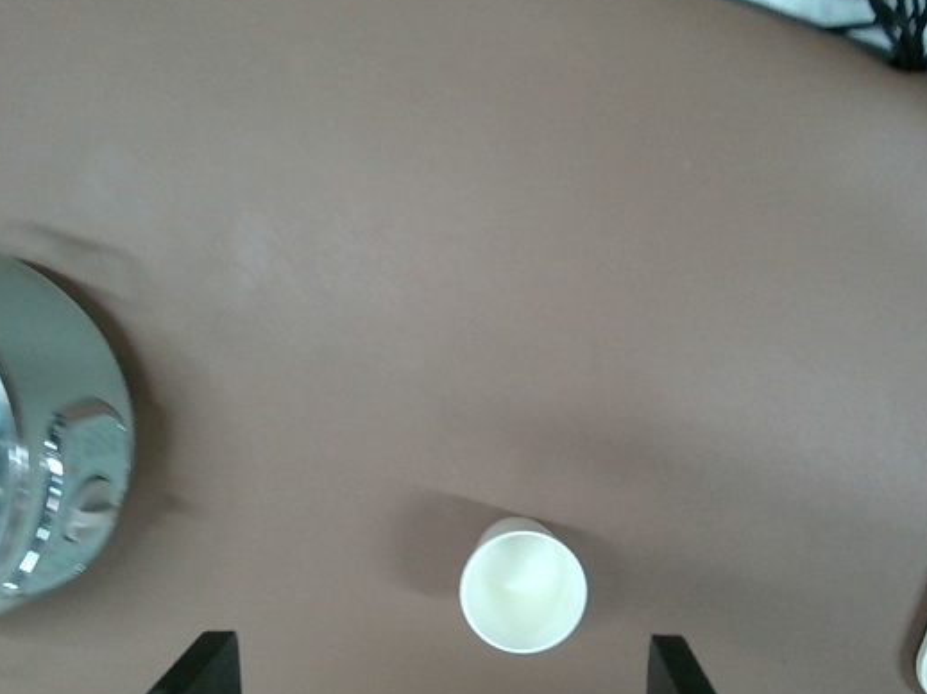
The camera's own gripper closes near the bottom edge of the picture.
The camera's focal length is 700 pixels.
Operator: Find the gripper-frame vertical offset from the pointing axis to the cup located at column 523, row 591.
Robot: It's 7.4 cm down in the gripper's frame.
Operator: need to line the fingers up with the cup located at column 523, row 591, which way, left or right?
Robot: My answer: right.
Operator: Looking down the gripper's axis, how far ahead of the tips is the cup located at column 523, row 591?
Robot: Something like 26.4 cm.
